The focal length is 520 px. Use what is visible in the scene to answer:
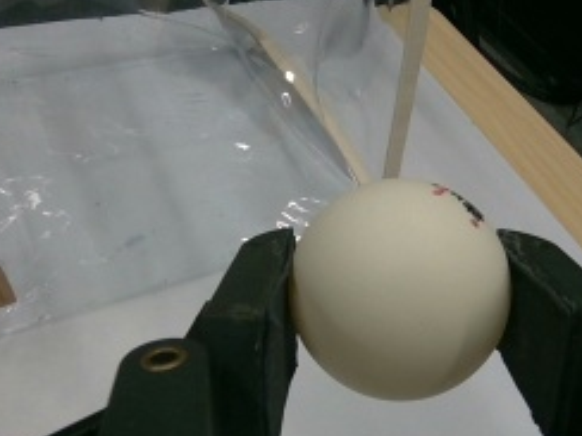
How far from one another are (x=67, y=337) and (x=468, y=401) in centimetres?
21.4

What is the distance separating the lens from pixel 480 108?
1.486 feet

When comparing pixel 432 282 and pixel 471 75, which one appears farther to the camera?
pixel 471 75

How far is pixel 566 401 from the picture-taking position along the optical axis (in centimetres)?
6.9

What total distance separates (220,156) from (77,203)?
0.313 feet

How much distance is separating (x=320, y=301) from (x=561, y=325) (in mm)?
37

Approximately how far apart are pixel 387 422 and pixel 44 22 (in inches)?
15.37

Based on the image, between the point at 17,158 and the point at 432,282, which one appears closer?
the point at 432,282

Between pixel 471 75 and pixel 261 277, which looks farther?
pixel 471 75

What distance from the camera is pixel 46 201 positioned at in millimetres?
331

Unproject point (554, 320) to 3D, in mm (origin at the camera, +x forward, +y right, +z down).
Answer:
(70, 38, 15)

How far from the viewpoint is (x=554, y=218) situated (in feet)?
1.236

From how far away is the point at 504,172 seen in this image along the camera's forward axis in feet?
1.263

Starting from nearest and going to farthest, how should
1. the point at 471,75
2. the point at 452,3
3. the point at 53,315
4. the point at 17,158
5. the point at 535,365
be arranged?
the point at 535,365
the point at 53,315
the point at 17,158
the point at 471,75
the point at 452,3

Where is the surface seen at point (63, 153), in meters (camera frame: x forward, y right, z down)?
(0.355, -0.146, -0.041)

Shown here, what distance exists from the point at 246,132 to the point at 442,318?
1.056ft

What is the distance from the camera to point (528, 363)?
3.10 inches

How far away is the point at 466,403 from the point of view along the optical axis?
0.269m

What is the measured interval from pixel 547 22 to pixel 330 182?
1.362 m

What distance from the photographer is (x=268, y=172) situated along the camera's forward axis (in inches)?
14.24

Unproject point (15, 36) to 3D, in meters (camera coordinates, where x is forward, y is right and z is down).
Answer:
(0.418, -0.204, -0.135)

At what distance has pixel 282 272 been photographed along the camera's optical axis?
8.7 cm

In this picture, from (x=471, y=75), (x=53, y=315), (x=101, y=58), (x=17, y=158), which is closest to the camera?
(x=53, y=315)
